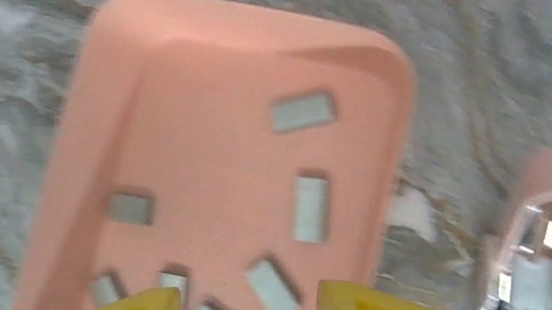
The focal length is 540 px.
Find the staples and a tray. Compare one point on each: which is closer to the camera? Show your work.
Staples: pixel (310, 206), depth ≈ 22.0 cm
Tray: pixel (215, 73), depth ≈ 24.4 cm
Comparison: 22.0 < 24.4
Closer: staples
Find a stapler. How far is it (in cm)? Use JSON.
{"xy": [547, 241], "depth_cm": 17.8}
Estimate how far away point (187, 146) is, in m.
0.24
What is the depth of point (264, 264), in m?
0.22
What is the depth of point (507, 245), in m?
0.17
